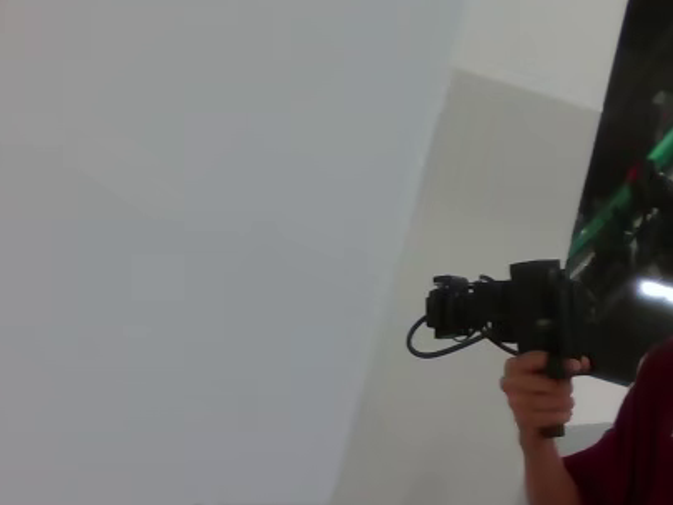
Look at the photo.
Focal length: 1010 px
**Question:** Relative to the camera, is point (429, 396) farther off than point (133, 107)? Write 1 for yes and 0 for no.
**Answer:** 1

**Question:** Seen from the camera, which is farther off, point (481, 120) or point (363, 178)? Answer in a sentence.
**Answer:** That would be point (481, 120).

**Question:** Please report the distance between the lens and point (615, 485). Roughly is fine. Tell me briefly.
**Answer:** Around 117 cm.

**Question:** What depth would a depth sensor at the camera report for point (399, 351)? Roughly is fine. Answer in a sentence.
**Answer:** The camera is 195 cm from point (399, 351).

**Question:** Give me the range from the camera to point (273, 228). Roughly is fine. Tell me briefly.
**Answer:** Roughly 88 cm from the viewpoint.

